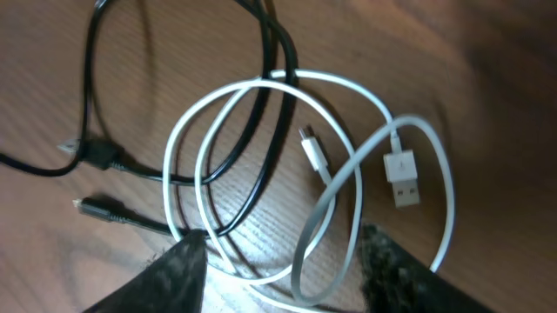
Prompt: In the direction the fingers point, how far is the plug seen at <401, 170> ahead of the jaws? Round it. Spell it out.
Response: five centimetres

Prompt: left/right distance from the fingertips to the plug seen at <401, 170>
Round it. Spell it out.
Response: six centimetres to the right

